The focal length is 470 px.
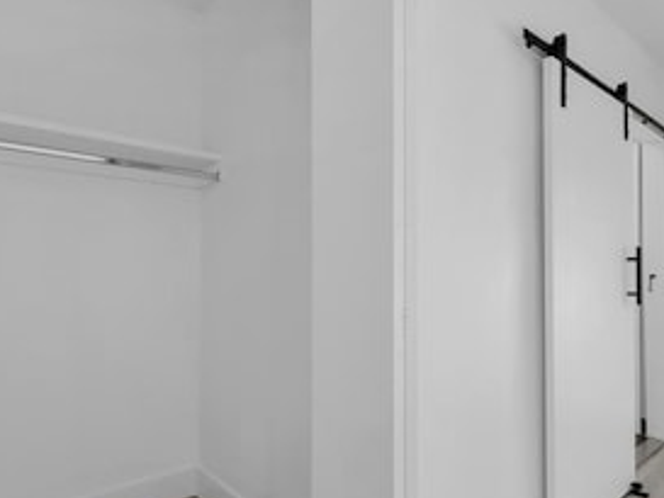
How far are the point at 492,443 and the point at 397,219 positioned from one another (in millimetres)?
1134

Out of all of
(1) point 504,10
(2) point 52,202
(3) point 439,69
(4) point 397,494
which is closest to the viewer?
(4) point 397,494

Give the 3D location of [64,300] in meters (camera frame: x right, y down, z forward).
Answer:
(-1.16, 0.25, 2.25)

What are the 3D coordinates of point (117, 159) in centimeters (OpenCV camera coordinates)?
(-92, -39, 226)

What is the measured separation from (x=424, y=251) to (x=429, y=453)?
2.14 feet

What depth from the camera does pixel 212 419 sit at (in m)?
2.39

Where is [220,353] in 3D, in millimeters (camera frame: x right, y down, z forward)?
(-514, 531, 2361)

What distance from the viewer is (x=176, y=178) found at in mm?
2480

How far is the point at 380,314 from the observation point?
3.42 feet

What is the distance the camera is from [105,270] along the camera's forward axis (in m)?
2.35

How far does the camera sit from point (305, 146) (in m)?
1.88

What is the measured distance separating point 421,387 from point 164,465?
1600 mm

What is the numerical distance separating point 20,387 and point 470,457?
1.88 metres

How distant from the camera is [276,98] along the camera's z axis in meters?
2.09

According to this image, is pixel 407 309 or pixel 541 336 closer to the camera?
pixel 407 309

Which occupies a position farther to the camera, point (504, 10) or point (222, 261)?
point (222, 261)

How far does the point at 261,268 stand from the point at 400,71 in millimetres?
1235

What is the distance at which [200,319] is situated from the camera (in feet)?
8.39

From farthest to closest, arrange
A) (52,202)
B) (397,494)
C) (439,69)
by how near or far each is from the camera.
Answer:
(52,202), (439,69), (397,494)

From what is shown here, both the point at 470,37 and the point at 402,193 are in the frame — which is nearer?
the point at 402,193

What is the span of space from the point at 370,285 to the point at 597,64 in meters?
2.23

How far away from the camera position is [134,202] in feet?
7.96

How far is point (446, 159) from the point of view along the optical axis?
1.60m
